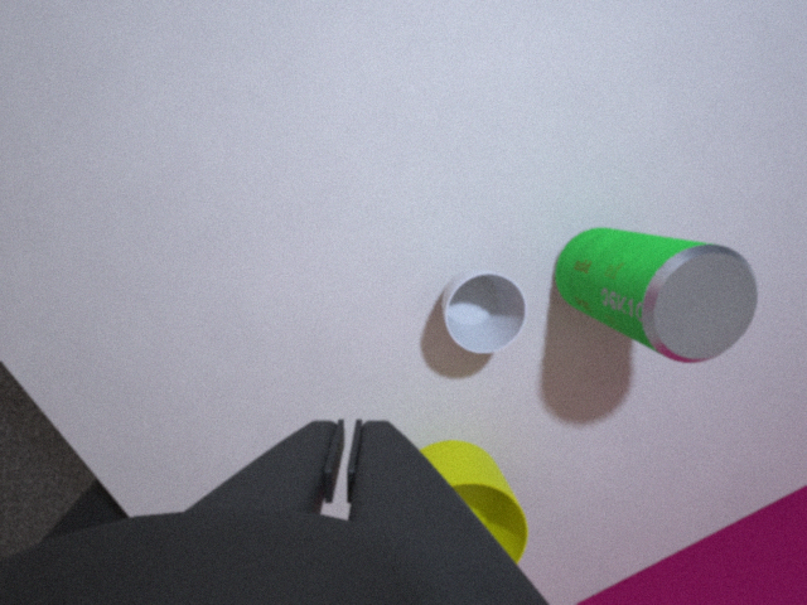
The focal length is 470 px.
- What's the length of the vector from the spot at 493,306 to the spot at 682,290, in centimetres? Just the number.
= 13.8
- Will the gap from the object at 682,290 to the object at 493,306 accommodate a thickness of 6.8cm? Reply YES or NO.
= NO.
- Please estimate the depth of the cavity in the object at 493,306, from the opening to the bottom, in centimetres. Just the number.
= 4.4
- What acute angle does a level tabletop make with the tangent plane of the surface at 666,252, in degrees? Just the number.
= 89
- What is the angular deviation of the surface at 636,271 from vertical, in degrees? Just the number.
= 0
